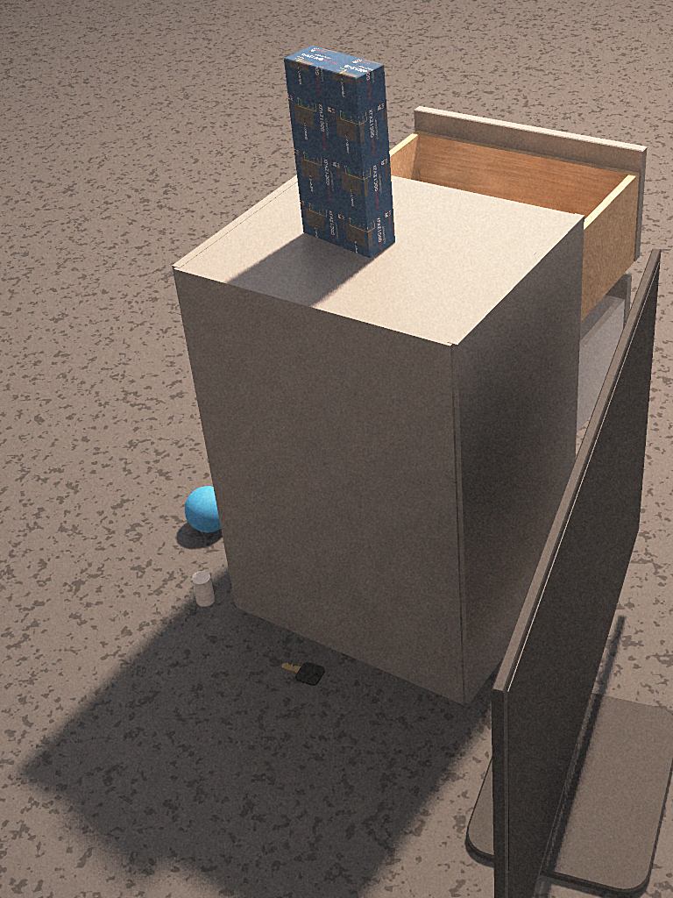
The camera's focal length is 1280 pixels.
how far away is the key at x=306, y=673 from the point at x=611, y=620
About 33 centimeters
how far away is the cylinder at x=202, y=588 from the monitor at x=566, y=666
About 56 centimeters
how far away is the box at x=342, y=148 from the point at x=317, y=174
About 5 centimeters
